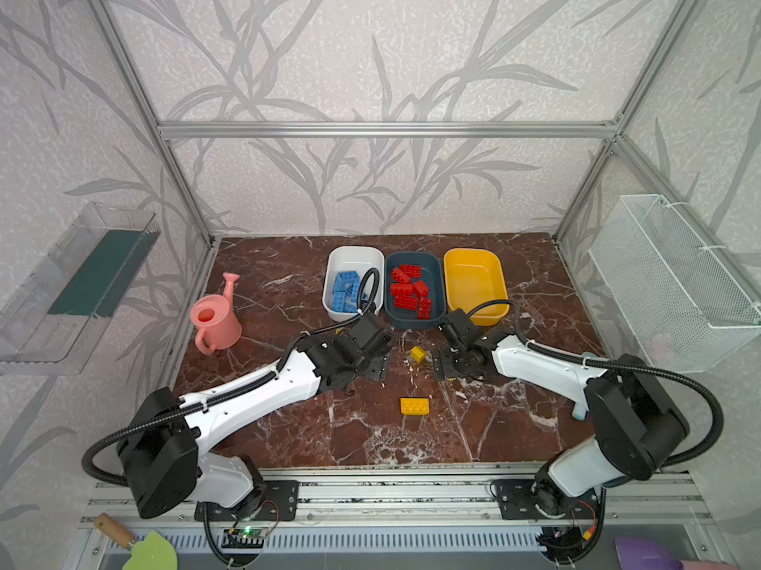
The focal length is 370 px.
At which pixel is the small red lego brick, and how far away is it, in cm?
(420, 288), 106.1 cm
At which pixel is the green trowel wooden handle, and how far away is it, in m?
(117, 532), 0.702 m
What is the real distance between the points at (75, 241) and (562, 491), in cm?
100.3
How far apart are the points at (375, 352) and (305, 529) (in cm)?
40.1
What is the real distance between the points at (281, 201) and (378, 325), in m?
0.701
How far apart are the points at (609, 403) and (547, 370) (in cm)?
10.0
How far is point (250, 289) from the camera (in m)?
1.102
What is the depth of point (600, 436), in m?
0.477
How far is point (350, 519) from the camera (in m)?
0.740
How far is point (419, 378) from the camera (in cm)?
92.1
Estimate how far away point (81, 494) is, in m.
0.729
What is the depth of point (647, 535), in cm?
71.7
